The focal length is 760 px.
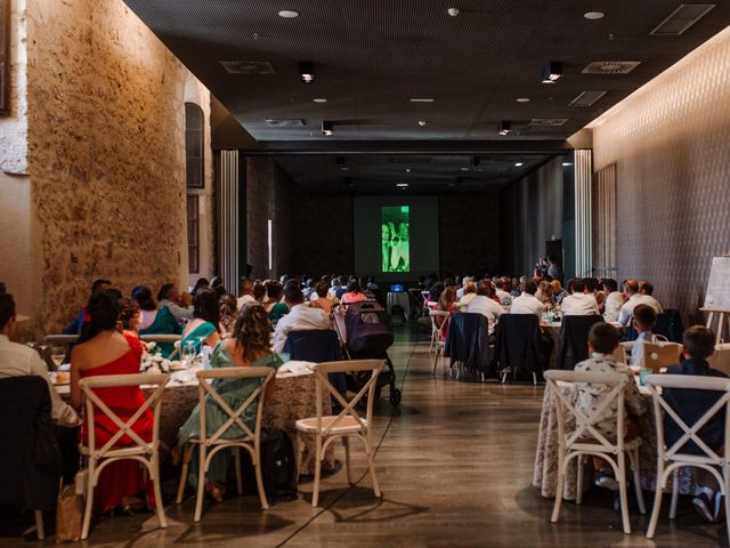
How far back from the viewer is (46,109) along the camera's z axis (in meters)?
6.67

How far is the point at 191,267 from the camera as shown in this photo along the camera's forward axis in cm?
1452

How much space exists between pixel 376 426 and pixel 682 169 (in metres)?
7.10

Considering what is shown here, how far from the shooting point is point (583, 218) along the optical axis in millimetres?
15945

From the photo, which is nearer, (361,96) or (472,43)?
(472,43)

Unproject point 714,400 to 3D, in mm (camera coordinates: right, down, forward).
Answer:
(1758, 634, 3826)

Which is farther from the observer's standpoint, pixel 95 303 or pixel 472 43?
pixel 472 43

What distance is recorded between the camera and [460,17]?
7797mm

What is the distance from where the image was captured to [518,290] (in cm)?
1364

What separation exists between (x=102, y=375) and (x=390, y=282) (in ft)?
74.1

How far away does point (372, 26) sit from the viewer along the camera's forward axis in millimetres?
8125

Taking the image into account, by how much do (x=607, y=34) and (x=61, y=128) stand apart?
19.0ft

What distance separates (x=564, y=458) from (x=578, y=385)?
0.41m

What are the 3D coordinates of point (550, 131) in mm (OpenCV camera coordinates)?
(3580, -2743, 14695)

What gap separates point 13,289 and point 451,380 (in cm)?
519

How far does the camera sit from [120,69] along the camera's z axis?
8.70 m

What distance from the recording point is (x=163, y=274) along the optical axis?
10.2 m

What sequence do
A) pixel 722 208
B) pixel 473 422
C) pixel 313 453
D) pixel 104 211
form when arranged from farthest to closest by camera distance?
pixel 722 208, pixel 104 211, pixel 473 422, pixel 313 453

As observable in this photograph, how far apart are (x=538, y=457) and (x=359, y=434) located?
113cm

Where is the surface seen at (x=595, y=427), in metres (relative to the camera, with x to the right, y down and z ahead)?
(1.29, 0.86, 4.25)

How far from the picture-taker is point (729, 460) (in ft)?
12.3

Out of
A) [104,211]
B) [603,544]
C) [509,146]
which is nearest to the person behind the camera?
[603,544]

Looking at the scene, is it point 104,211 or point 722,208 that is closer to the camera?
point 104,211
